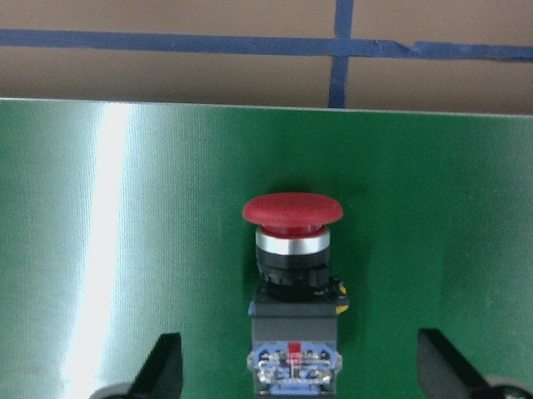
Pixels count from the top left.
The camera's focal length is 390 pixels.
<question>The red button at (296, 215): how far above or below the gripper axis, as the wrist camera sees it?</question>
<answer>2.0 inches up</answer>
